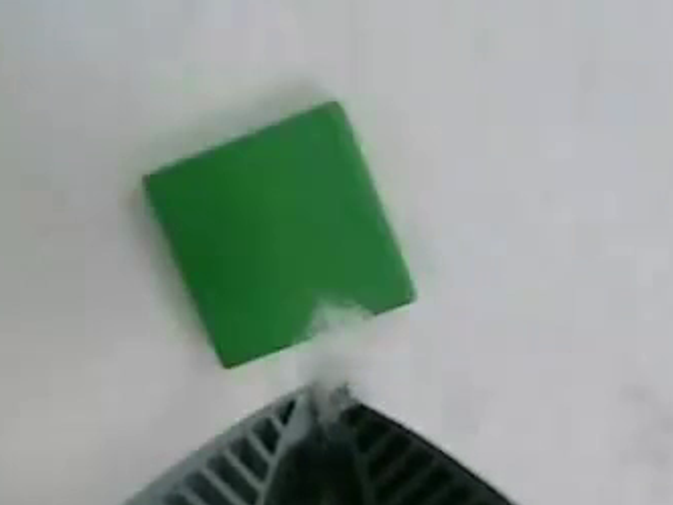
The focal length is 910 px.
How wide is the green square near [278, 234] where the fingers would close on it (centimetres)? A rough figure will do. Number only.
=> 4
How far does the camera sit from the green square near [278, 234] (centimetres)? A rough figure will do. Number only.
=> 16
